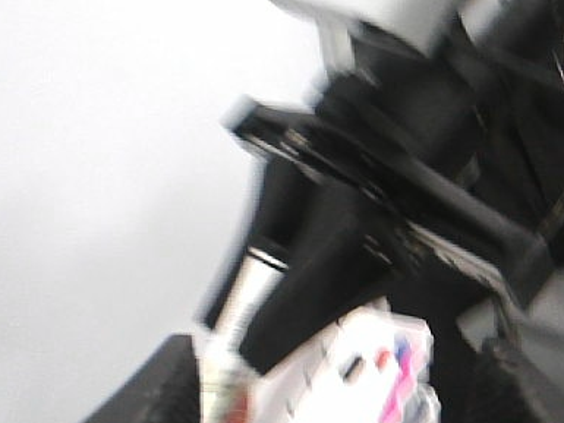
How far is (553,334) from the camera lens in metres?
1.16

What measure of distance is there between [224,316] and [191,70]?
9.57 inches

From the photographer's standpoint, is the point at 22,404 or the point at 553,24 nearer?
the point at 553,24

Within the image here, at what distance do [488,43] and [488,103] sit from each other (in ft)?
0.07

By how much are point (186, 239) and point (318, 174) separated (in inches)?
9.07

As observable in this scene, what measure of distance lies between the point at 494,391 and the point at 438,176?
164 millimetres

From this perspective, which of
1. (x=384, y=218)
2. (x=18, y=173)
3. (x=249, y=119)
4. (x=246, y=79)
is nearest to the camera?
(x=384, y=218)

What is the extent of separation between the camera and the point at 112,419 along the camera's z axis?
88 mm

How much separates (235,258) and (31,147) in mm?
145

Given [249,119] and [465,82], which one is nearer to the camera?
[465,82]

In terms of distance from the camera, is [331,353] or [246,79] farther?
[331,353]

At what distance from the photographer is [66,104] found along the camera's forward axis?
379 millimetres

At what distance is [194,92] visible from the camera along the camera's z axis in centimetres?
47.8

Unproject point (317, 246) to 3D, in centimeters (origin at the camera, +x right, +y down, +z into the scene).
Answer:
(1.3, 1.2, 25.6)

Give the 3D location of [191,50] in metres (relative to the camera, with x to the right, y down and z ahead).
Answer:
(-0.059, -0.104, 0.470)

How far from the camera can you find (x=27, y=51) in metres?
0.35

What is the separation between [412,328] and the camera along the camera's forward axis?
0.77 meters

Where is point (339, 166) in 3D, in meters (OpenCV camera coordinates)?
(0.021, -0.017, 0.266)

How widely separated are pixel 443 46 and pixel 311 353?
0.48 metres

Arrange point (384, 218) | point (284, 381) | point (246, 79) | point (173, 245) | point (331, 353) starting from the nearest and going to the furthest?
point (384, 218) < point (173, 245) < point (246, 79) < point (284, 381) < point (331, 353)

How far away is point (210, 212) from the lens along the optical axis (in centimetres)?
50.7

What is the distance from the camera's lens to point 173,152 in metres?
0.46

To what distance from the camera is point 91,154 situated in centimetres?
39.8
